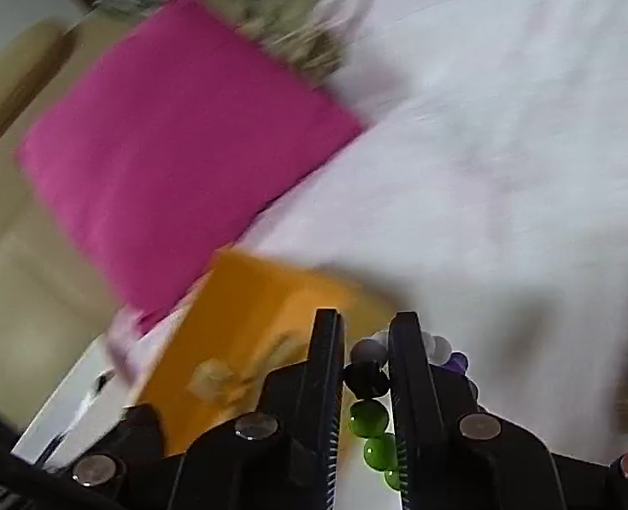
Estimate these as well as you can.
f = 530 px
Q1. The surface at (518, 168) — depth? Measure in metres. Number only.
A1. 0.373

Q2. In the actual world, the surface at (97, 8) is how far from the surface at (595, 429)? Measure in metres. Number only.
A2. 1.148

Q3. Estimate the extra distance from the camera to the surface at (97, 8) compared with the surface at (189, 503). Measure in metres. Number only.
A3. 0.913

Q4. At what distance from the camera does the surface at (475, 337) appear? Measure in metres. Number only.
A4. 0.314

